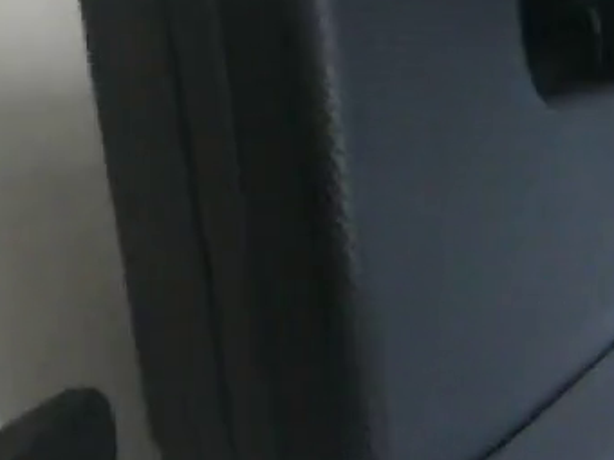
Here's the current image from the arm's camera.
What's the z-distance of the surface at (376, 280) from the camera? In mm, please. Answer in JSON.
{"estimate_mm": 119}
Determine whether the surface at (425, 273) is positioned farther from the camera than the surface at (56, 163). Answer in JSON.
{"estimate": false}
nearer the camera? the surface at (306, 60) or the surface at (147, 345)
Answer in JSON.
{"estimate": "surface at (306, 60)"}
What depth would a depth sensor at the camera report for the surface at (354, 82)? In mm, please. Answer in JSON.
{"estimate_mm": 116}
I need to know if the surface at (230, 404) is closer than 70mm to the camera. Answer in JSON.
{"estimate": false}
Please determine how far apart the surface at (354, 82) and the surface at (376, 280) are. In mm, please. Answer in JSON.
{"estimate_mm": 26}
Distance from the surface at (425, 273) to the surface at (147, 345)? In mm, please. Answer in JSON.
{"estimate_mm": 44}
